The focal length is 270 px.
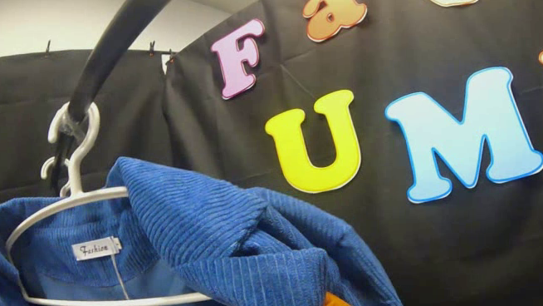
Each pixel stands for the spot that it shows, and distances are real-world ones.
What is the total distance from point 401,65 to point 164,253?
0.800 meters

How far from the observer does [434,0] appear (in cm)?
60.2

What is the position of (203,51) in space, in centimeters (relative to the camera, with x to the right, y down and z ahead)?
(-34.6, -56.0, 120.0)

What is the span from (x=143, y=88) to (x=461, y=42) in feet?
4.504

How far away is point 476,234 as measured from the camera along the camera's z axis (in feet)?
1.672

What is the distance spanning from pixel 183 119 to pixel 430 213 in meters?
1.060

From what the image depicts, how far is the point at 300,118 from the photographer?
2.963ft

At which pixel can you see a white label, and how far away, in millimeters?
(96, 248), 176 millimeters

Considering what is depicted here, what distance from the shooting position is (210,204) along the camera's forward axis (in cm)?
14.8

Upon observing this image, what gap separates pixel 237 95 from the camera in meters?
1.074

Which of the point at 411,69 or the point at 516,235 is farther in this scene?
the point at 411,69

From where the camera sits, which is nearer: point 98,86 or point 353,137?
point 98,86

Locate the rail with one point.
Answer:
(142,2)

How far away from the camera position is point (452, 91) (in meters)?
0.598

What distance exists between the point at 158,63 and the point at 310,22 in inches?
36.05

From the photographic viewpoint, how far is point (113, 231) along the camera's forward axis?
18.6 centimetres

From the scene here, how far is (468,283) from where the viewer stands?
0.492m

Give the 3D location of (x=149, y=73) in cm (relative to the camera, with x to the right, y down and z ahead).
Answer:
(-66.9, -49.0, 129.2)

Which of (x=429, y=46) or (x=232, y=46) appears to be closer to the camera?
(x=429, y=46)
